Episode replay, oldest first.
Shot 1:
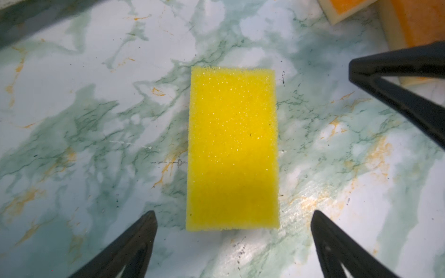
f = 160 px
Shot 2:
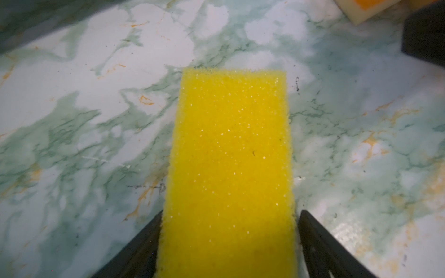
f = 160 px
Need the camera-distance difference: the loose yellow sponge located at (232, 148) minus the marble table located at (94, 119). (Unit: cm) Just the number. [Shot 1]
-2.3
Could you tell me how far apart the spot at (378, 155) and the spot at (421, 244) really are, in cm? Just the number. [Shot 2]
5.1
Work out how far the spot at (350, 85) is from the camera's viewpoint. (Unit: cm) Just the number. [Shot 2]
11.5
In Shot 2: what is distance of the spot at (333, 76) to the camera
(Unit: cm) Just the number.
11.8
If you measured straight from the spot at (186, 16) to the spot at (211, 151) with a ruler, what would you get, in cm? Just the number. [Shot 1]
12.9
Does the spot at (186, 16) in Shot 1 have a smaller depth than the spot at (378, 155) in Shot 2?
no
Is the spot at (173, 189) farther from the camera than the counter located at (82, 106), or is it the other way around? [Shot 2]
counter located at (82, 106)
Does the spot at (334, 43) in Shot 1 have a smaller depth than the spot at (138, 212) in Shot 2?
no
